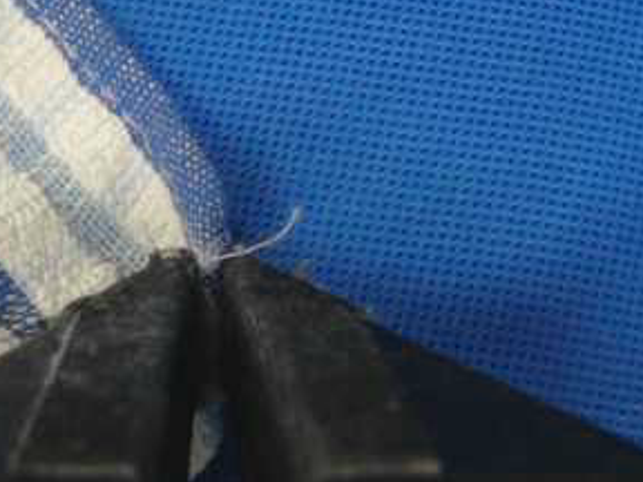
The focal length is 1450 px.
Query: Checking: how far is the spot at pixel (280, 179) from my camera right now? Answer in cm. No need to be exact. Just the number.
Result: 17
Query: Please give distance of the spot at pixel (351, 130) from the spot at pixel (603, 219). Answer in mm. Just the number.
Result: 30
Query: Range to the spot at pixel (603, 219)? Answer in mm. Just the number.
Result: 167
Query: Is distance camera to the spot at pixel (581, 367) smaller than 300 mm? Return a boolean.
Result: True
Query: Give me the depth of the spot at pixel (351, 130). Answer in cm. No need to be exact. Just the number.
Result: 17
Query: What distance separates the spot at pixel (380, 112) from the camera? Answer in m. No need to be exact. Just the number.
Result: 0.17
